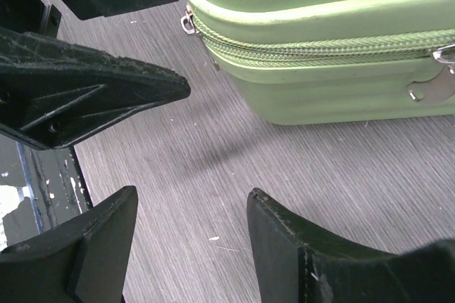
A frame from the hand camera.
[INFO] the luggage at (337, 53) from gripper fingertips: 9 cm
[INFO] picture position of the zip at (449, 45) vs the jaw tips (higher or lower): higher
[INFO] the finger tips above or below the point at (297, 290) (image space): above
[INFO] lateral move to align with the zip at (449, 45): 8 cm right
